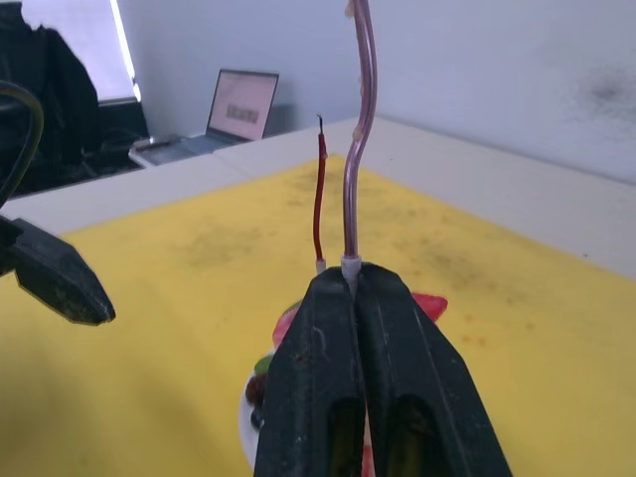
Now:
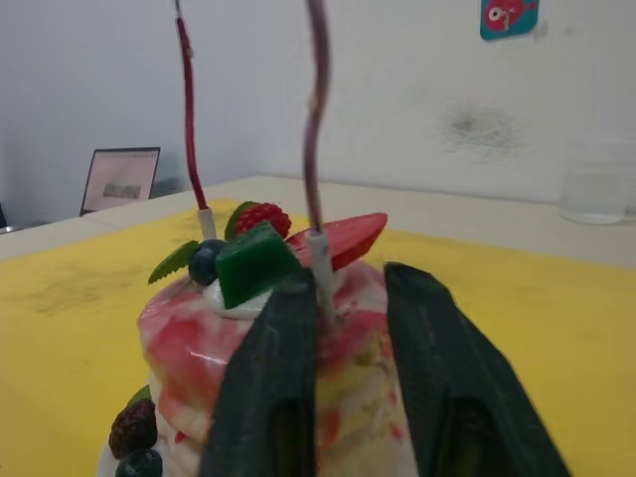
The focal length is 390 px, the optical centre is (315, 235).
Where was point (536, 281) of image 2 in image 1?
[616, 313]
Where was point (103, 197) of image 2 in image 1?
[226, 117]
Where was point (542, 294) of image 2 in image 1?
[615, 331]
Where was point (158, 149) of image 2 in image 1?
[277, 76]
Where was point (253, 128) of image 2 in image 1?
hidden
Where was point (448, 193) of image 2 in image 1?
[568, 166]
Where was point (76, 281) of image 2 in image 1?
[213, 238]
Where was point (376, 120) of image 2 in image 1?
[501, 74]
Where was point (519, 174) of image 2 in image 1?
out of view
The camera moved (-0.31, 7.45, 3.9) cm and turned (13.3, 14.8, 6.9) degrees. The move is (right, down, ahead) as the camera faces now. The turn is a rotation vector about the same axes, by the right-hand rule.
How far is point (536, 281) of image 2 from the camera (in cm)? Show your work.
In image 1: (616, 313)
Lens distortion: too large to triangulate
Depth ≈ 28.5 cm
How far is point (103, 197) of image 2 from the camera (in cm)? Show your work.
In image 1: (226, 117)
Lens distortion: small
With the camera's turn undone = (226, 117) rotated by (-13.3, -14.8, -6.9) degrees = (107, 223)
Shift in y = 223 − 197 = 26 px
Pixels from centre = 223 − 235 = -12 px
Depth = (focal length × move down − pixels from centre × move ahead) / shift = (390 × 7.45 − (-12) × 3.9) / 26 = (2905.5 − (-46.8)) / 26 = 2952.3 / 26 = 113.6 cm
